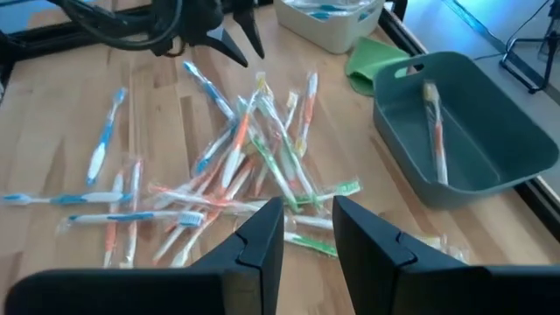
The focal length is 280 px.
Measured along the approach axis, the fingertips are short of the dark teal bin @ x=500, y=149 by 248 millimeters.
For the fingers to line up with the dark teal bin, the hand should shift 267 millimeters right.
